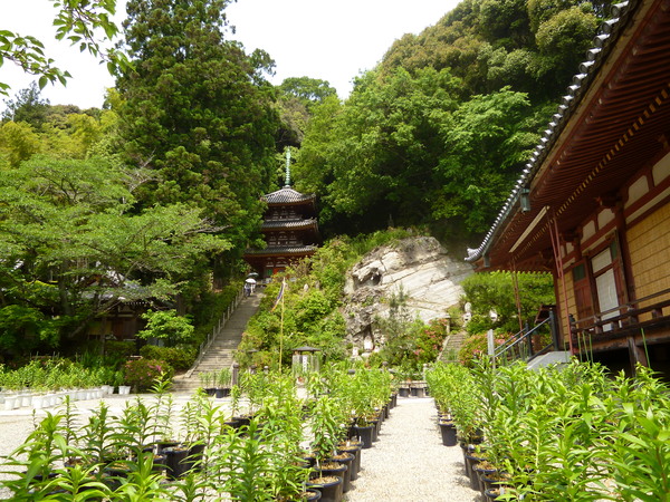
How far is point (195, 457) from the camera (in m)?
6.020
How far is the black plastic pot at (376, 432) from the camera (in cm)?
759.0
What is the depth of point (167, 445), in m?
5.723
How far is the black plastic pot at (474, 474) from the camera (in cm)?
467.6
